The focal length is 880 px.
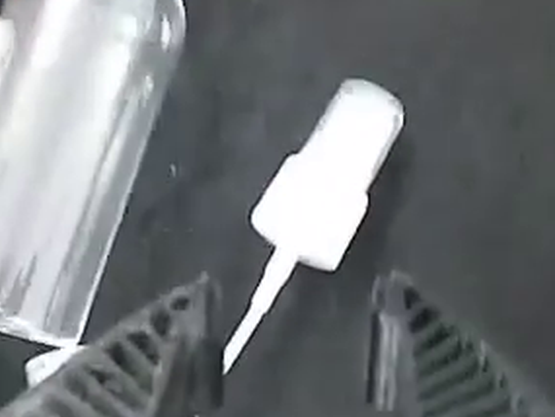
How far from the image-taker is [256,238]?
0.701 ft

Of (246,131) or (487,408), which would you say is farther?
(246,131)

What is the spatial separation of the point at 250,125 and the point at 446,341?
0.360ft

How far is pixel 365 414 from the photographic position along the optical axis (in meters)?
0.204

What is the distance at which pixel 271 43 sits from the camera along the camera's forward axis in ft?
0.731

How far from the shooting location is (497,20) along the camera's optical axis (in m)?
0.219

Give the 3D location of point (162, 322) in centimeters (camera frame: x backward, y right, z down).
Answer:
(-12.2, -1.6, 1.6)

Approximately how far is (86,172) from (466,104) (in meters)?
0.093

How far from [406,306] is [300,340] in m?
0.081

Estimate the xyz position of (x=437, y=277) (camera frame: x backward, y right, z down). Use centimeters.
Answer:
(-20.9, 3.8, 1.6)

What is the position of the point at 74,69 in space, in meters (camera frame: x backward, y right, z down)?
(-0.195, -0.045, -0.031)

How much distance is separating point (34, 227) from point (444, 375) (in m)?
0.108

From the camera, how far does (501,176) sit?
212 millimetres

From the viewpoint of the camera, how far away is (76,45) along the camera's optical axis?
195 mm

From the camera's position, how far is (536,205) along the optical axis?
210mm

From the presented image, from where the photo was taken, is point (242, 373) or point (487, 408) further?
point (242, 373)

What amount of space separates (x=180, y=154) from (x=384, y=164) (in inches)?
1.99

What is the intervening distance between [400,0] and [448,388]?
5.28 inches

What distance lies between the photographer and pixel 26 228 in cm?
18.9

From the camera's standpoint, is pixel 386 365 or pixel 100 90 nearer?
pixel 386 365

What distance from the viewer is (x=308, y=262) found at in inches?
8.33
